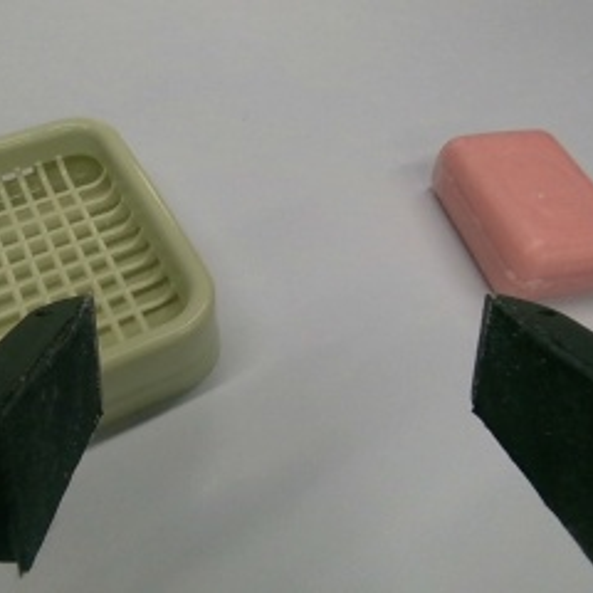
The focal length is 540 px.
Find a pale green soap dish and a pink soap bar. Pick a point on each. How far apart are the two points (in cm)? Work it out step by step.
Pale green soap dish: pixel (45, 226), depth ≈ 21.2 cm
Pink soap bar: pixel (554, 245), depth ≈ 19.8 cm
Gap across the image ≈ 19.4 cm
Depth gap = 21.2 - 19.8 = 1.4 cm
Straight-line distance = sqrt(gap across the image^2 + depth gap^2) = sqrt(19.4^2 + 1.4^2) = 19.5 cm
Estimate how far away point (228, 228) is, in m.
0.234
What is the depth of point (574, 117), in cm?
29.2
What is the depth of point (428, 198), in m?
0.249
